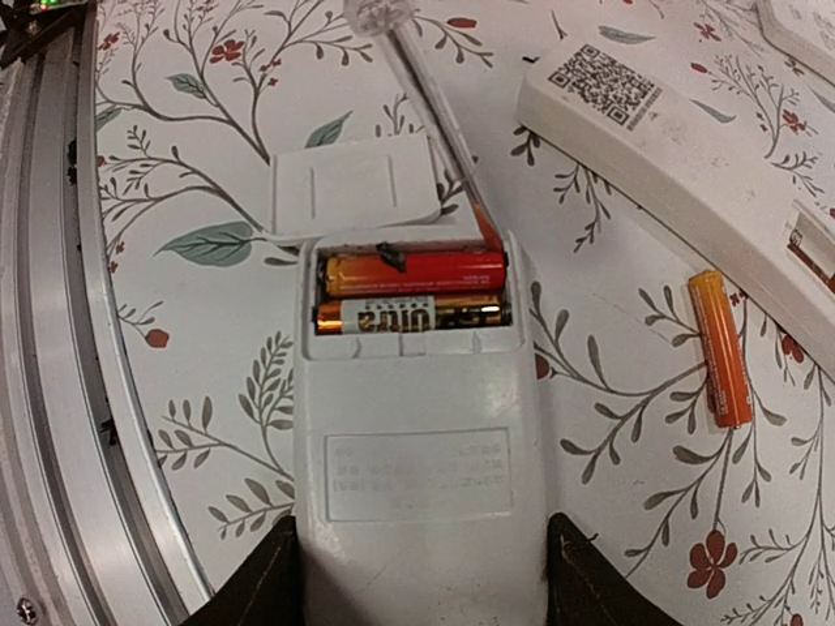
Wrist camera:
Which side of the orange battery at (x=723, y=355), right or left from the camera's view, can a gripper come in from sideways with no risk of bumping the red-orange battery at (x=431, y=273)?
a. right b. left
a. right
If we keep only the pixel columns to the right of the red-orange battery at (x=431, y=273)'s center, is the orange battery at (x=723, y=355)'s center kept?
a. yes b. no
a. yes
